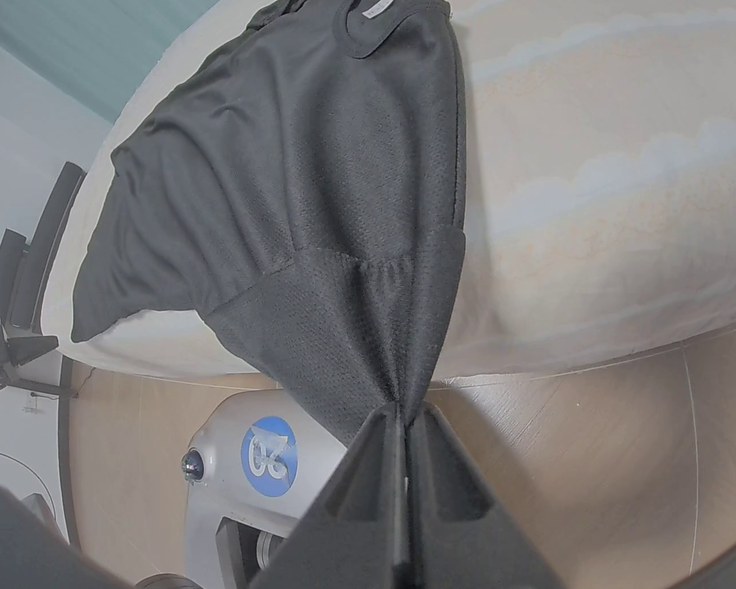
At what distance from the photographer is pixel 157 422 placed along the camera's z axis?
36.29 inches

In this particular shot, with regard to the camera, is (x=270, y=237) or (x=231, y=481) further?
(x=231, y=481)

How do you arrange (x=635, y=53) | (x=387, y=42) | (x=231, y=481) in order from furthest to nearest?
1. (x=231, y=481)
2. (x=387, y=42)
3. (x=635, y=53)

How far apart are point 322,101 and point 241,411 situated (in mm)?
392

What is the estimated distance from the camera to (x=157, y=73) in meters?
0.76

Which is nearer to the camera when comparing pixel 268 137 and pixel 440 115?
pixel 440 115

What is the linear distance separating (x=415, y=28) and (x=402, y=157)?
0.269ft

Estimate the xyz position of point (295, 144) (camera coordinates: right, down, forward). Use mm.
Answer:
(-39, -76, 140)

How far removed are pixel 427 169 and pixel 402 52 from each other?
0.08 metres

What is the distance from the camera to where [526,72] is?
10.1 centimetres

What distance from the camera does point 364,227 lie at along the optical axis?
126 millimetres

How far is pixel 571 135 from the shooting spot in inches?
3.47

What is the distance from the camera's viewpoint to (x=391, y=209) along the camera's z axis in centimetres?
12.0

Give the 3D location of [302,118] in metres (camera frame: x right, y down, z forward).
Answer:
(-0.037, -0.094, 0.143)

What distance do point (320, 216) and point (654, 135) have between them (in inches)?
5.73

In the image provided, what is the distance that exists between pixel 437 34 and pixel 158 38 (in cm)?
226.7

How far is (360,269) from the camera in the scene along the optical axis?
0.12m

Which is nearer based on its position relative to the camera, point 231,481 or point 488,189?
point 488,189

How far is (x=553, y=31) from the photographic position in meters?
0.10

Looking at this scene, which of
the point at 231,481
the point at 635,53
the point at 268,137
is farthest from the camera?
the point at 231,481

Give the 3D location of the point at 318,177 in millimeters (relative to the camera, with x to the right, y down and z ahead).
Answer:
(-25, -56, 137)

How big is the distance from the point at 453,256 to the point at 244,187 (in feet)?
0.45

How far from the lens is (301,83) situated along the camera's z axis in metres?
0.15
